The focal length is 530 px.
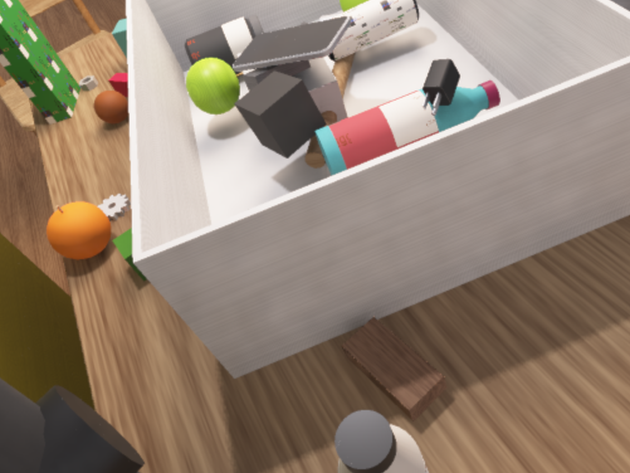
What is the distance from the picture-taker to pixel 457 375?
16.50 inches

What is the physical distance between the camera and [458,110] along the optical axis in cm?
55.2

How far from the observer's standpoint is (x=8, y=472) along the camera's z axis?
24.7 centimetres

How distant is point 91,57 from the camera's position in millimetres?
1049

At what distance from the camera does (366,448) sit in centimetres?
26.4

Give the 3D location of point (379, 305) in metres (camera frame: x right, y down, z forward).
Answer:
(0.057, 0.060, 0.461)

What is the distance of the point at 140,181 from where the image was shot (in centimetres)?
42.4

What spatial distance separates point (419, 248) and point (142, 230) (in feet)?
0.689

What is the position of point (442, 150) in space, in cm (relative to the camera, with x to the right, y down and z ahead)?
(8.8, -5.9, 36.0)

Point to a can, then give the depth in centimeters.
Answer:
(377, 20), 70.4 centimeters

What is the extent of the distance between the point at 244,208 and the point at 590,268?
37.1 centimetres

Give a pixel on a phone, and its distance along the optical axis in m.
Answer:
(293,44), 0.616 m

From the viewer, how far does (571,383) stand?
0.388 metres

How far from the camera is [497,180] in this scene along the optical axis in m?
0.394

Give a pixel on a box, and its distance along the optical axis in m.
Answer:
(25, 53), 0.826 m
